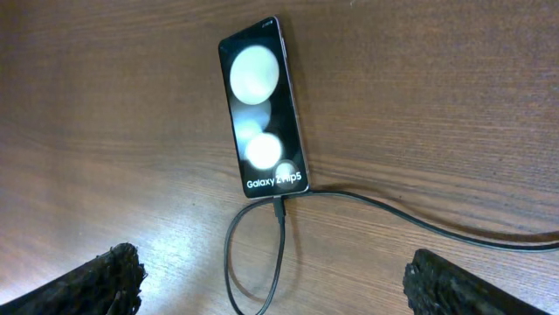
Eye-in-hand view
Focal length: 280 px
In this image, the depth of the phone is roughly 273 millimetres.
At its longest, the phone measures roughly 163 millimetres.
